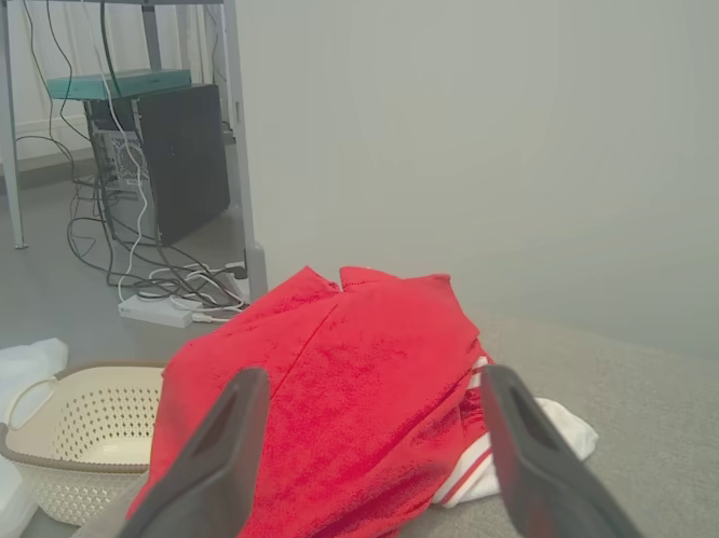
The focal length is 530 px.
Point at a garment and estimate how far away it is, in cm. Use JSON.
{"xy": [366, 349], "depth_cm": 32.1}
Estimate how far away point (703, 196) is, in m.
0.644
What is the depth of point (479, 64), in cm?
70.8
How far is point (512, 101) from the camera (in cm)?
70.8
